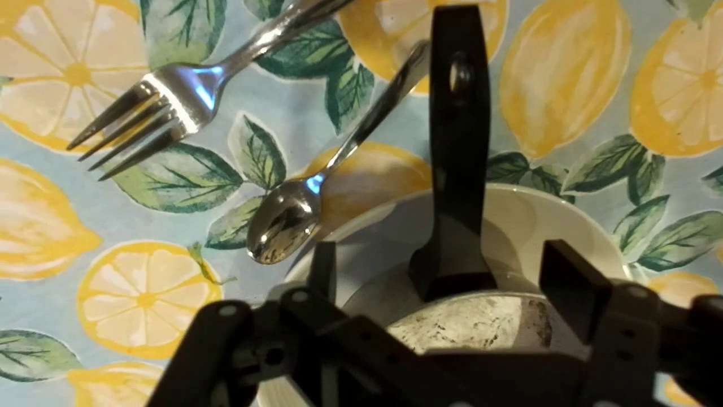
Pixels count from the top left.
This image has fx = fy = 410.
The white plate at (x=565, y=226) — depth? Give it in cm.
I'd say 20.8cm.

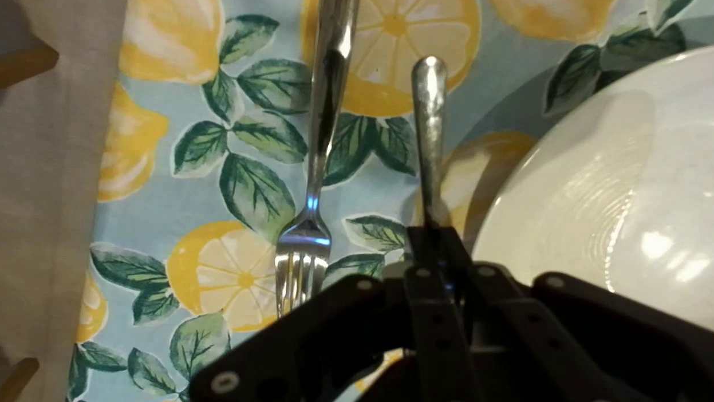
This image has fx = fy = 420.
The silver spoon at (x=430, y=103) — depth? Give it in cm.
I'd say 14.7cm.

